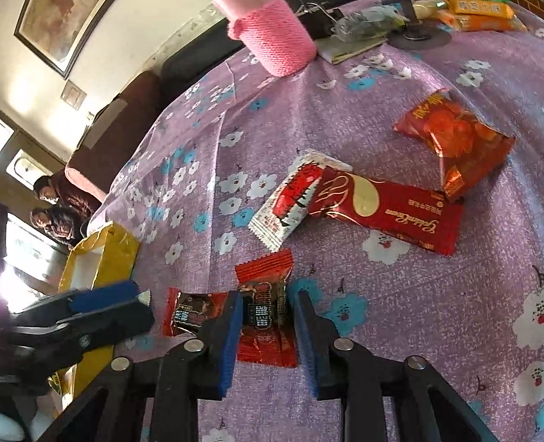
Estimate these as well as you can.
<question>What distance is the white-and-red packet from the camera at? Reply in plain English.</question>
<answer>Looks like 5.9in.</answer>
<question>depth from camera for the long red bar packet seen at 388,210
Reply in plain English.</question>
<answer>I'd estimate 4.5in.</answer>
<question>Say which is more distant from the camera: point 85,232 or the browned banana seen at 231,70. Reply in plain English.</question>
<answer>I can't see the browned banana here.</answer>
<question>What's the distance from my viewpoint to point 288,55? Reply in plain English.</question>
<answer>Looks like 10.1in.</answer>
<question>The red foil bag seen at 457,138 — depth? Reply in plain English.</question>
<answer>3.6in.</answer>
